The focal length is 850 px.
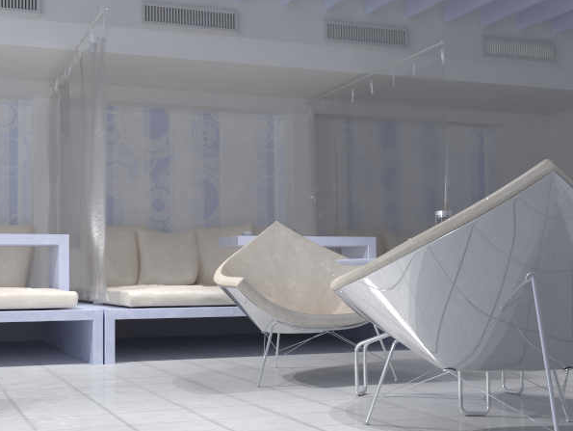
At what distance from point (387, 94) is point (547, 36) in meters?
1.86

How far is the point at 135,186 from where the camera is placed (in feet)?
22.9

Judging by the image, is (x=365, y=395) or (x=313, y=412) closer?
(x=313, y=412)

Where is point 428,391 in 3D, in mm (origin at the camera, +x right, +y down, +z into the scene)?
(572, 716, 3513)

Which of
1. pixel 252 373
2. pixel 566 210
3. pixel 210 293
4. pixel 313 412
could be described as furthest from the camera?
pixel 210 293

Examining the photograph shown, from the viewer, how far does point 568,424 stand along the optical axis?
2.76 meters

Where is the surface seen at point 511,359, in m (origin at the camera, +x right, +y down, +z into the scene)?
(0.61, 0.39, 2.39)

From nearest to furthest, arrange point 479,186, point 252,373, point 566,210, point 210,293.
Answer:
point 566,210 < point 252,373 < point 210,293 < point 479,186

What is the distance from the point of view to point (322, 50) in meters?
6.42

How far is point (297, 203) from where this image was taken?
7354 millimetres

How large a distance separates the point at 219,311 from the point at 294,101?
118 inches

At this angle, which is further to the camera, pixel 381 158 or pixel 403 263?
pixel 381 158

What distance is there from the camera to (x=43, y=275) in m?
6.44

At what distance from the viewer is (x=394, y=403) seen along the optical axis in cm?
320

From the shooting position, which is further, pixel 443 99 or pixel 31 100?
pixel 31 100

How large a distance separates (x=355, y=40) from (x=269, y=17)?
705 millimetres

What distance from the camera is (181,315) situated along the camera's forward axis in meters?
4.77

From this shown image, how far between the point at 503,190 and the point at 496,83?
509 centimetres

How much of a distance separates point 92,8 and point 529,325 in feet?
14.0

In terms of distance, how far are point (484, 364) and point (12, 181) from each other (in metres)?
5.03

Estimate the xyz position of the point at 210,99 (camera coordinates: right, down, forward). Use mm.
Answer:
(-635, -962, 7098)

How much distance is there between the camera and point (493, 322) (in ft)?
7.62

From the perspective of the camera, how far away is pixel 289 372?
13.8ft
